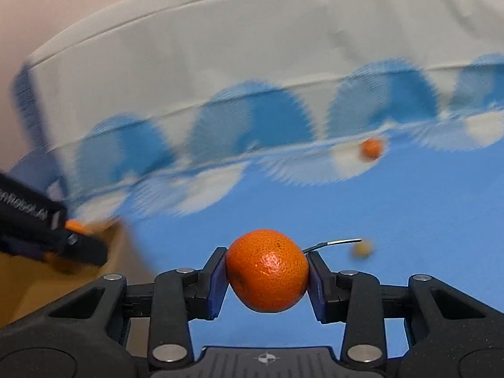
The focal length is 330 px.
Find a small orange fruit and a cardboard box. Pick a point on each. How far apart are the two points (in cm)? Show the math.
Small orange fruit: at (267, 267), depth ≈ 11.8 cm
Cardboard box: at (9, 287), depth ≈ 41.1 cm
Difference in the image plane ≈ 46.3 cm
Depth difference = 41.1 − 11.8 = 29.3 cm
Distance = √(difference in the image plane² + depth difference²) = √(46.3² + 29.3²) = 54.8 cm
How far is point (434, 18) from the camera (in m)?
0.597
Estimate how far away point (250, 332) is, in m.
0.365
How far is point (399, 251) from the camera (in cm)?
41.1
